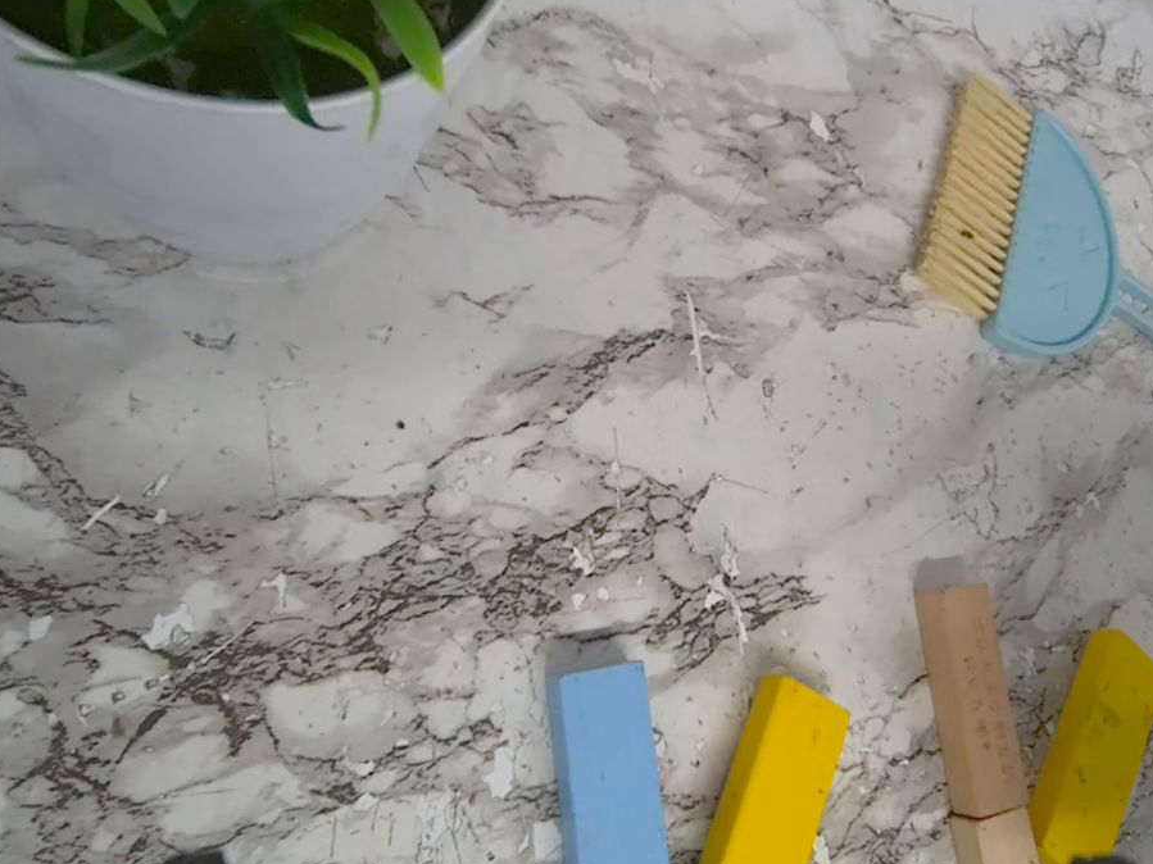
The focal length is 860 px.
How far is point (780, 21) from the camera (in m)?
0.372
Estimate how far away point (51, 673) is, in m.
0.223
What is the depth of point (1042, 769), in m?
0.336
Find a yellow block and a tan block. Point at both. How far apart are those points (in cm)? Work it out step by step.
Yellow block: pixel (759, 844), depth ≈ 26.9 cm
Tan block: pixel (956, 614), depth ≈ 32.0 cm
Offset in the image plane ≈ 9.7 cm
Depth offset = 32.0 − 26.9 = 5.1 cm
Total distance = √(offset in the image plane² + depth offset²) = √(9.7² + 5.1²) = 11.0 cm
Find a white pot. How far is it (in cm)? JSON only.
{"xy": [221, 176], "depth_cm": 18.4}
